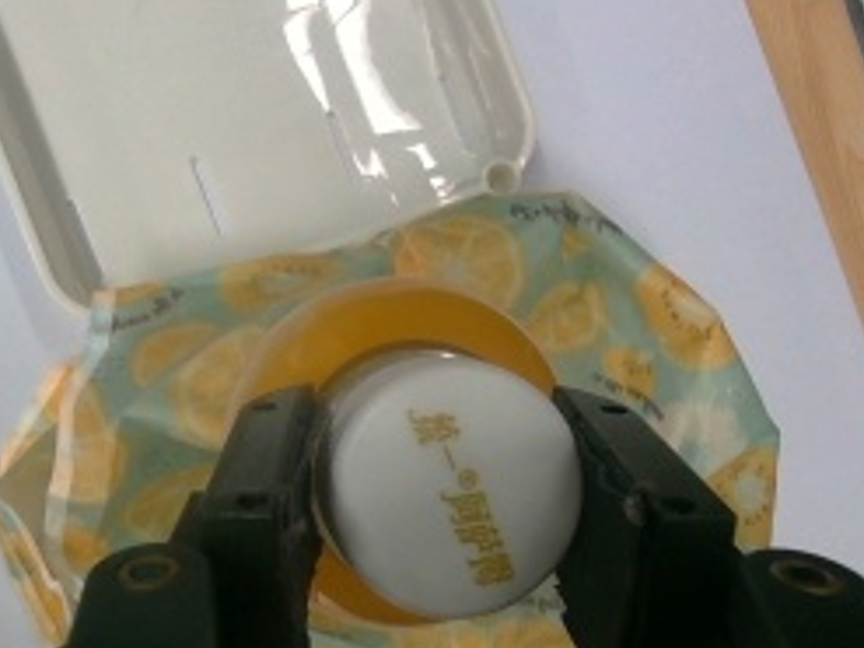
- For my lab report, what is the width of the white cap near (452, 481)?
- I'd put it at 3.1 cm.
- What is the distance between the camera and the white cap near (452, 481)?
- I'd say 9.1 cm.
